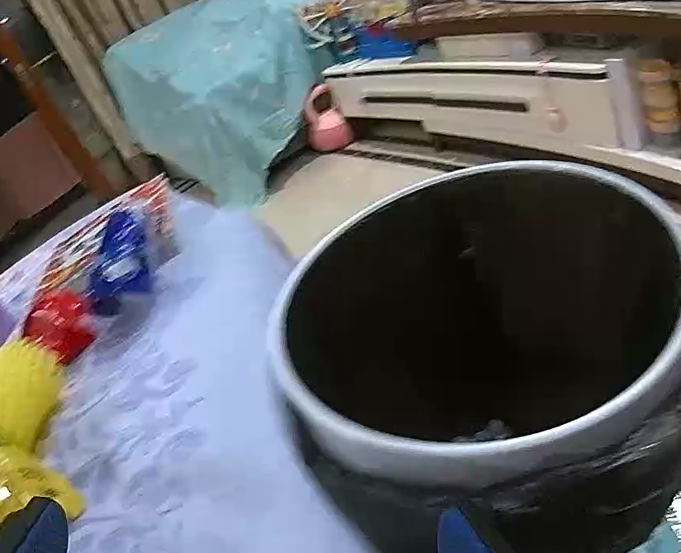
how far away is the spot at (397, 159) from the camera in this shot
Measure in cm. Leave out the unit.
170.1

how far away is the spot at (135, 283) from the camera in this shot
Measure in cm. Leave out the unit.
35.7

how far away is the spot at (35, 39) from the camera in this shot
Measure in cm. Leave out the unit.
218.3

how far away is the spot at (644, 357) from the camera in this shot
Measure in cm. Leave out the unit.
23.3

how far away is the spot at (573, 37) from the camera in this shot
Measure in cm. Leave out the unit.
107.3

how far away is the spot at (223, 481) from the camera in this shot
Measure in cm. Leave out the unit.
20.0

